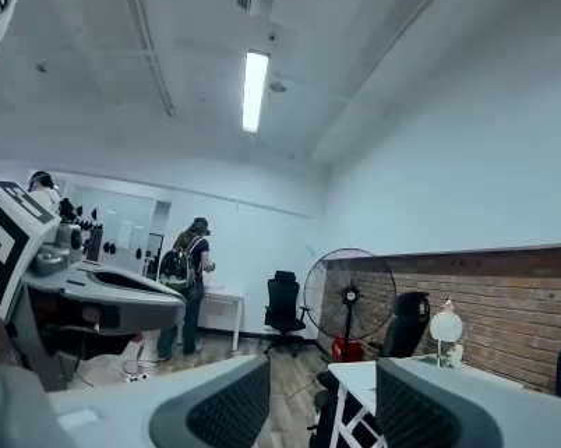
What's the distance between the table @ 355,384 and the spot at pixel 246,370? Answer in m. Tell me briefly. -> Best guess: 0.92 m.
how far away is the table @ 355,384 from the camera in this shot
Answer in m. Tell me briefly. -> Maybe 0.69 m.
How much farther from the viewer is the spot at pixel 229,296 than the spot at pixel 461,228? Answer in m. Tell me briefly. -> by 1.82 m
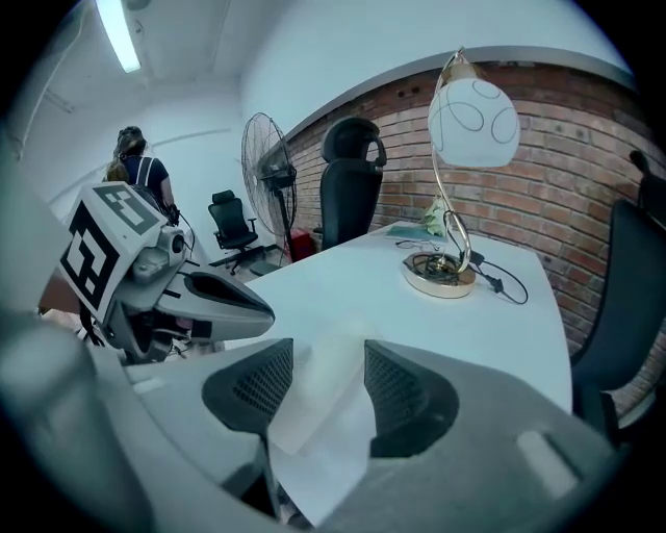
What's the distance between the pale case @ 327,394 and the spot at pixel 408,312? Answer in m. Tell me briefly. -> Best guess: 0.17 m.
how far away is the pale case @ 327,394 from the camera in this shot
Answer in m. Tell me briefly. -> Maybe 0.14 m.
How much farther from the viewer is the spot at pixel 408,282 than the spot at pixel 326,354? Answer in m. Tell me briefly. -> by 0.11 m
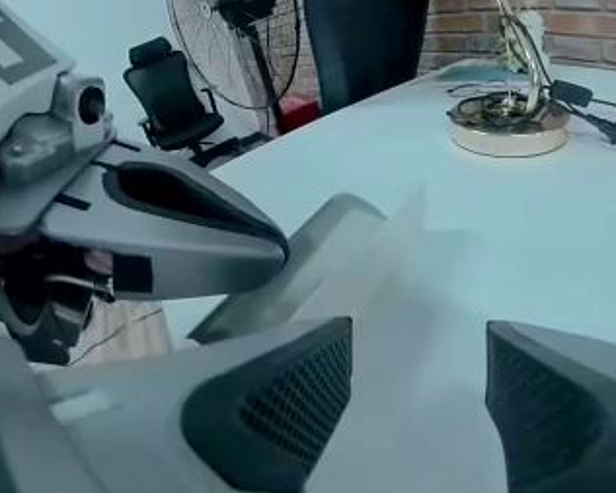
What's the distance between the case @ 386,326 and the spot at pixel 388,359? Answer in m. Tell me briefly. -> Best guess: 0.02 m.
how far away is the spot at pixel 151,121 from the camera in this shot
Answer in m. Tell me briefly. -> Maybe 2.26 m.
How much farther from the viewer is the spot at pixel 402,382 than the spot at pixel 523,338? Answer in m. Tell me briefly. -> by 0.07 m
